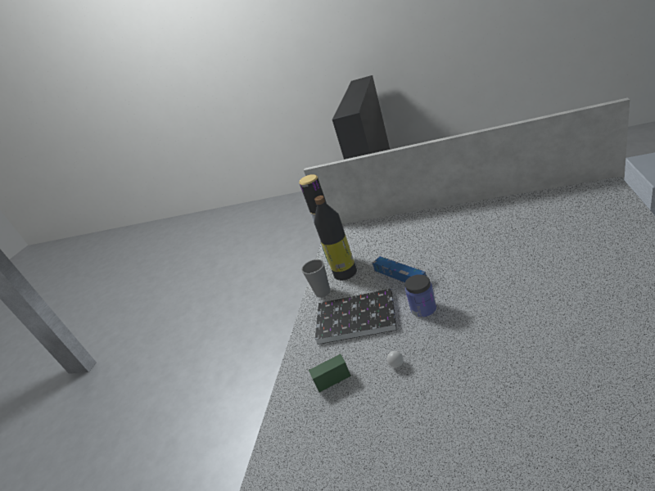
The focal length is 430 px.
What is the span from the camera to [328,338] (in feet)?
4.141

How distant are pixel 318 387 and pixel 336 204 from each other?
34.24 inches

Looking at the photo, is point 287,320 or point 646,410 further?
point 287,320

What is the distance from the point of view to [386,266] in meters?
1.428

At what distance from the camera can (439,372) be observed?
41.96 inches

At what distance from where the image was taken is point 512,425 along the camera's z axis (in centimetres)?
90.1

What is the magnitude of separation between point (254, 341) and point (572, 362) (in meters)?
1.747

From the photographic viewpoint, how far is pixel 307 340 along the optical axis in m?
1.303

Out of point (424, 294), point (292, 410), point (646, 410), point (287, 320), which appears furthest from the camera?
point (287, 320)

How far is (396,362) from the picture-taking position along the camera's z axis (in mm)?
1094

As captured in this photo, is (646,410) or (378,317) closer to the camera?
(646,410)

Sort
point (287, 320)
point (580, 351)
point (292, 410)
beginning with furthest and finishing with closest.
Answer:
point (287, 320) → point (292, 410) → point (580, 351)

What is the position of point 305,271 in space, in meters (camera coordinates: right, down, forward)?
(-0.074, 0.088, 1.449)

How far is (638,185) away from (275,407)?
67.78 inches

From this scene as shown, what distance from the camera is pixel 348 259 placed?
1469 millimetres

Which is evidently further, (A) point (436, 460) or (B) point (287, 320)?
(B) point (287, 320)

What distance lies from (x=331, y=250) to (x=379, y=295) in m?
0.225

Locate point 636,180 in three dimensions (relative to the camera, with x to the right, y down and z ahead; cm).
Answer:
(130.0, -27.4, 179.5)

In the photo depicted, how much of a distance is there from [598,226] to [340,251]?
2.686 ft

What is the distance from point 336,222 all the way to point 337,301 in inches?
10.06

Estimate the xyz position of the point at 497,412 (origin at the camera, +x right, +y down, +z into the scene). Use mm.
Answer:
(373, 366, 936)

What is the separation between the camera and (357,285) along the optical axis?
4.779 feet

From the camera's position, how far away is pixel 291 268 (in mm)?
2926
